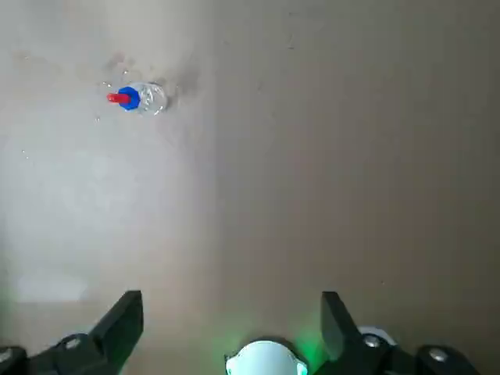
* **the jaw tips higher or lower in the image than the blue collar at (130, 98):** lower
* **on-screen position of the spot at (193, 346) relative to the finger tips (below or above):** below
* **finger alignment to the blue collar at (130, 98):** left by 18.2 centimeters / up by 15.8 centimeters
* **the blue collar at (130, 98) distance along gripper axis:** 33.4 centimeters
